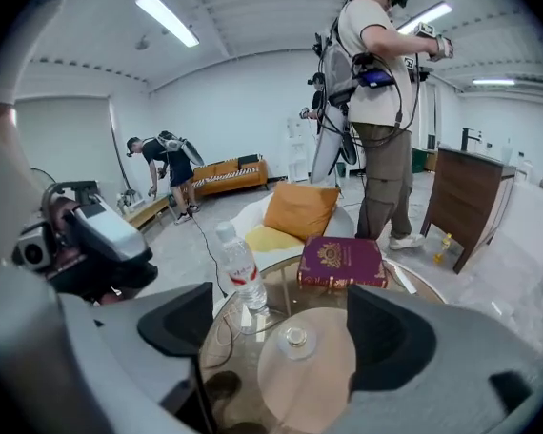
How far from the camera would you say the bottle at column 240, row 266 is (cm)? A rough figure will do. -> Somewhere near 25 centimetres.
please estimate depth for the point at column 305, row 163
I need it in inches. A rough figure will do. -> I'd estimate 112 inches.
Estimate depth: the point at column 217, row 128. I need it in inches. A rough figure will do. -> Depth: 109 inches.
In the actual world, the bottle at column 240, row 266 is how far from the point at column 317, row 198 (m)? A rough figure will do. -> About 0.80 metres.
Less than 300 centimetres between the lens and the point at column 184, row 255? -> Yes
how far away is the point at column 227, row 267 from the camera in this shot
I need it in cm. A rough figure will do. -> Somewhere near 25 centimetres.
